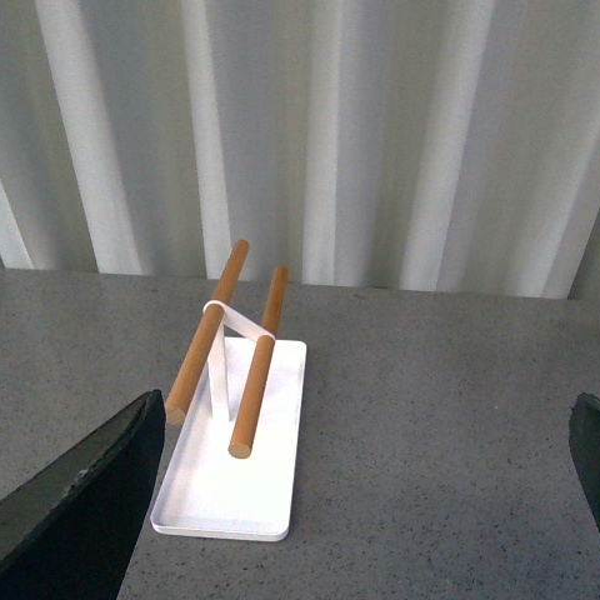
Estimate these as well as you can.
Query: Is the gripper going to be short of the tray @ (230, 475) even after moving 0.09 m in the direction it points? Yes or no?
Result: Yes.
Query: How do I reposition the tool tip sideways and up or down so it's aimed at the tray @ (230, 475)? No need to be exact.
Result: Left by 0.08 m and down by 0.27 m.
